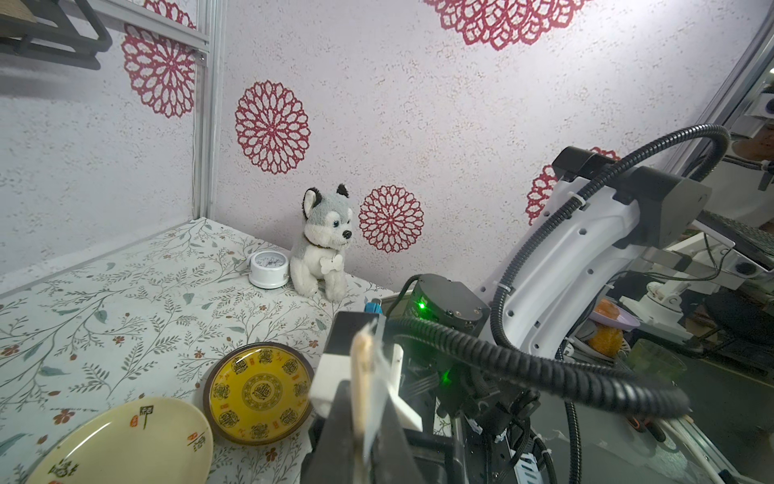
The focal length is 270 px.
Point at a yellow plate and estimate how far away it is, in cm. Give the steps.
Position in the image: (259, 382)
Endpoints: (254, 444), (261, 343)
Span in the image = sqrt((261 - 254)^2 + (444 - 343)^2) = 101 px
Physical span: about 14.2 cm
Depth = focal length * physical span / span in the image = 270 * 14.2 / 101 = 38.0 cm
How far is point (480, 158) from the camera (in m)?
0.615
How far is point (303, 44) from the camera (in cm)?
61.5
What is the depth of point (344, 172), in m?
0.693
